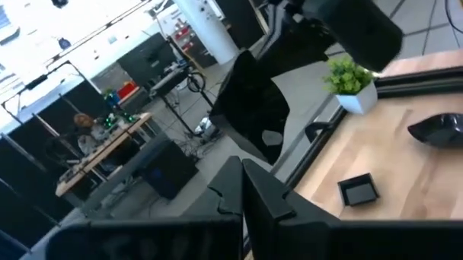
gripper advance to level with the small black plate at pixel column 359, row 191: 29.2 cm.
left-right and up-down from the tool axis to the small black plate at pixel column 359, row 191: 24.5 cm to the right, then 21.8 cm down.
